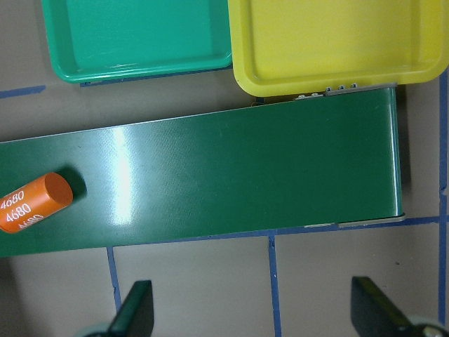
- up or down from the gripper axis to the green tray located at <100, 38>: up
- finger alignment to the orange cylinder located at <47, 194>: 0.23 m left, then 0.00 m up
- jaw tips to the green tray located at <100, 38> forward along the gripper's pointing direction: 0.31 m
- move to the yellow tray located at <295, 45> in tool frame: 0.08 m right, then 0.19 m up, then 0.29 m forward
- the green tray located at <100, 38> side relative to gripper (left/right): left
